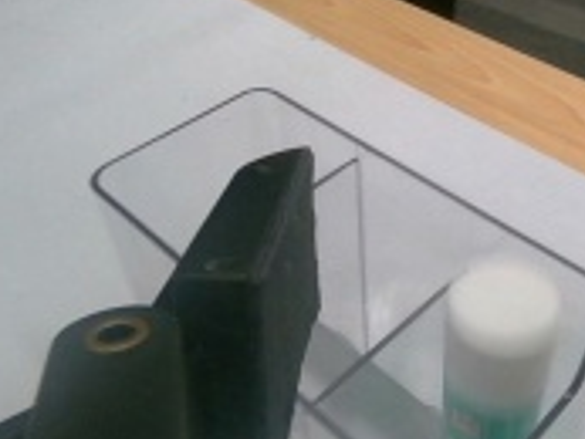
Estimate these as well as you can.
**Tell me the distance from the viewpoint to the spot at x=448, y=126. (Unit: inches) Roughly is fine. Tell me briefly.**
The z-distance from the camera to the spot at x=448, y=126 is 14 in.

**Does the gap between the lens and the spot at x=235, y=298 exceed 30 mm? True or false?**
true

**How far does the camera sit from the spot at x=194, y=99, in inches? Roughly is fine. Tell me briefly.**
The spot at x=194, y=99 has a depth from the camera of 16 in.

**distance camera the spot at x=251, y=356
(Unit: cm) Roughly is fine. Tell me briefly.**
The spot at x=251, y=356 sits 8 cm from the camera.

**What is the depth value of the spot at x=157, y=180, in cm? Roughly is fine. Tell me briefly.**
The spot at x=157, y=180 appears at a camera distance of 21 cm.

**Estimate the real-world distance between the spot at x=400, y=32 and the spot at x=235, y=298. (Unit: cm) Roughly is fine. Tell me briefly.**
The spot at x=400, y=32 and the spot at x=235, y=298 sit about 43 cm from each other.

